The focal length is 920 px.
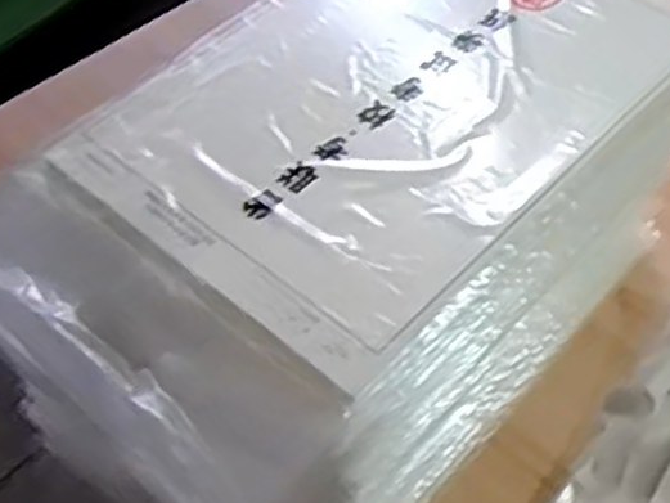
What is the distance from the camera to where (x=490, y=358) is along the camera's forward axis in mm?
644

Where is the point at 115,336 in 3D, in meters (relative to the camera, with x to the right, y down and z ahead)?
(-0.120, 0.047, 0.520)

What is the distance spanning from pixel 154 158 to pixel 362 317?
6.92 inches

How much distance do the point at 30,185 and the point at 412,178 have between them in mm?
234

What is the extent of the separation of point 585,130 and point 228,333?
24.9 centimetres

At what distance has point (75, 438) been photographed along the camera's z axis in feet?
2.43

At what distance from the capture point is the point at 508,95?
58.0 centimetres

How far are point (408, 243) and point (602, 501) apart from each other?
0.18 meters

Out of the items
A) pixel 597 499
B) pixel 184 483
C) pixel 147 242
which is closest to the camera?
pixel 597 499

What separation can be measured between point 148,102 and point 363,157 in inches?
5.96

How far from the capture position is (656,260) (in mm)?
812

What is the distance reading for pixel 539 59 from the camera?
0.60m

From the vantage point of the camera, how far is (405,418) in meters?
0.57

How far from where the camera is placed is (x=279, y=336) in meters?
0.48

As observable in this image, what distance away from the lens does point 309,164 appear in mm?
559

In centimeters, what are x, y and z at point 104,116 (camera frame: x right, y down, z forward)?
(-14.6, -8.6, 60.6)

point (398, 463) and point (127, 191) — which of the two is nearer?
point (127, 191)

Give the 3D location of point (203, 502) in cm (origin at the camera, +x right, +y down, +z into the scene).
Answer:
(-6.5, 12.7, 46.7)

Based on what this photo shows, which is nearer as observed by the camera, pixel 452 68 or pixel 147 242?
pixel 147 242

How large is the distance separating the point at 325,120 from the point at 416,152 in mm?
62

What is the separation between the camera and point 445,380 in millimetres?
591

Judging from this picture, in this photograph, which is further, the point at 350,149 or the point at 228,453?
the point at 350,149

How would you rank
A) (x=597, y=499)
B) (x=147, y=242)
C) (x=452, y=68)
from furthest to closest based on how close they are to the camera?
(x=452, y=68) > (x=147, y=242) > (x=597, y=499)
